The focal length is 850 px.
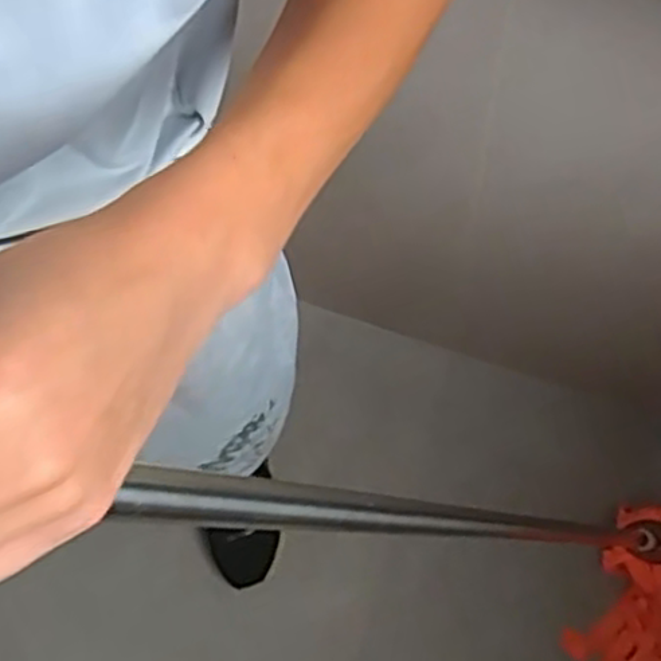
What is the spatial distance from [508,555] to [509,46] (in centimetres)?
89.1

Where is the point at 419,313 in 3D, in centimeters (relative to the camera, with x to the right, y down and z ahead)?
(15.0, -3.4, 140.5)

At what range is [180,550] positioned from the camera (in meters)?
1.404

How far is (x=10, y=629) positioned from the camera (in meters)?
1.379

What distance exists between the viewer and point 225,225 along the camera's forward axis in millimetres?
302

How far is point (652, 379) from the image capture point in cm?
156.2

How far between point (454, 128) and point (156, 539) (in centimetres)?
83.5

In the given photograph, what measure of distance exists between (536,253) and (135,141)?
77.8cm

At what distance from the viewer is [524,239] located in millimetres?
1075

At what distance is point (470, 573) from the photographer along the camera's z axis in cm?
139.9

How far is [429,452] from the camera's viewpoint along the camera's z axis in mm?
1391

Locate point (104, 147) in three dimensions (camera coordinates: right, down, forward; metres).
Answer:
(-0.109, -0.092, 0.423)

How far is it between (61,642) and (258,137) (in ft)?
4.008

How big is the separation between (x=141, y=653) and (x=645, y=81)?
1083 millimetres

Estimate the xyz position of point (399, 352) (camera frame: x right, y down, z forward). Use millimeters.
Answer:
(117, 28, 1411)

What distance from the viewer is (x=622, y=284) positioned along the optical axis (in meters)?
1.171

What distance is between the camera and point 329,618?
138.6cm

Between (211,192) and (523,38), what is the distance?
541mm
